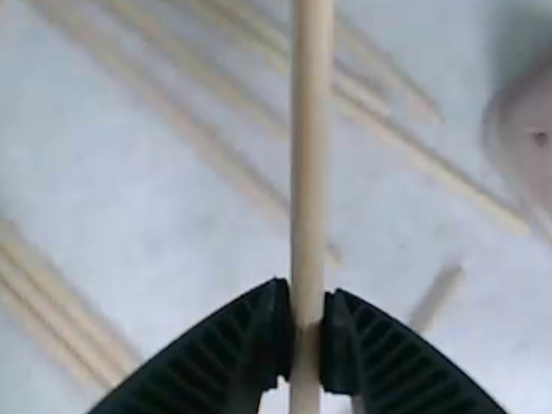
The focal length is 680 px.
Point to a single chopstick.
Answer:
[310,85]

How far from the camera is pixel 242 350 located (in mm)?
112

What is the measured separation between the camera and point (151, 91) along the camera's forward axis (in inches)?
8.51

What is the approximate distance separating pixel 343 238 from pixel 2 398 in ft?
0.387

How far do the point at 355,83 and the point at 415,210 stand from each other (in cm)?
4.7

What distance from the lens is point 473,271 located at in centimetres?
23.1

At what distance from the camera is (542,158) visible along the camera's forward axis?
0.215m

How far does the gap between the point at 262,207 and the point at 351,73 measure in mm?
52

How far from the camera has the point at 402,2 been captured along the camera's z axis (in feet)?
0.721

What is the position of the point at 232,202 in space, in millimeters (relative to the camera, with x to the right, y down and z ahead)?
(-14, -1, 222)

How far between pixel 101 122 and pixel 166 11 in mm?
39

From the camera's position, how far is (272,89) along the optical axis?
0.219 metres

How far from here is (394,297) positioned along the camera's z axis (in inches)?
9.04

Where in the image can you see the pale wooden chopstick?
(310, 39)

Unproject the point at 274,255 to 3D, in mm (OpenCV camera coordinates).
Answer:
(0, 16, 225)

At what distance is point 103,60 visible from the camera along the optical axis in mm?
214
